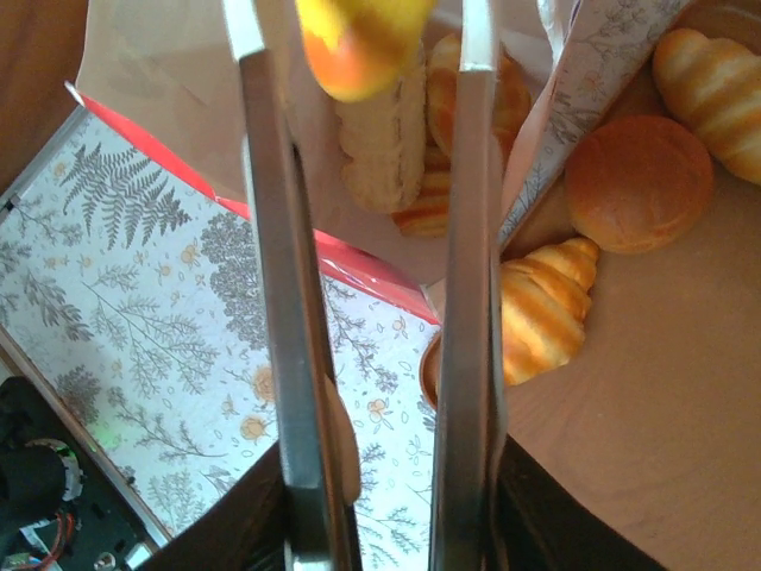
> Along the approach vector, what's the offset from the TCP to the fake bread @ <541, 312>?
18.6 centimetres
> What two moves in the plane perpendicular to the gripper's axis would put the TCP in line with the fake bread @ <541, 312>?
right by 9.9 centimetres; down by 7.4 centimetres
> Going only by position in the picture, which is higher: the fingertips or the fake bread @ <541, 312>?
the fake bread @ <541, 312>
